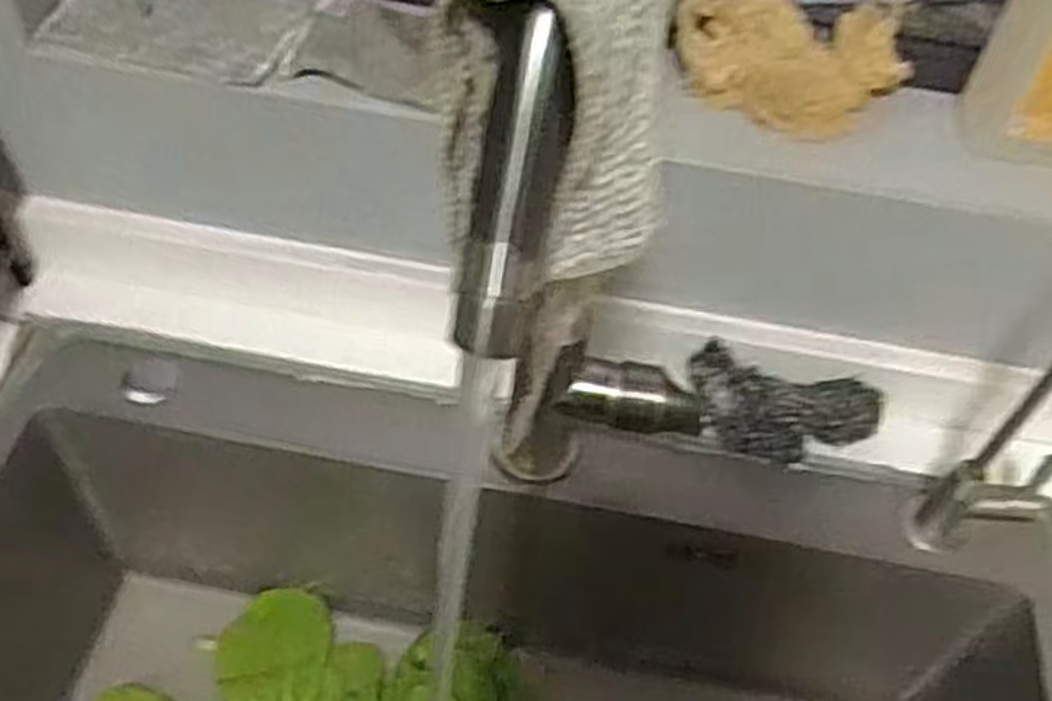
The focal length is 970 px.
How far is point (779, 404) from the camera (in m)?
0.604
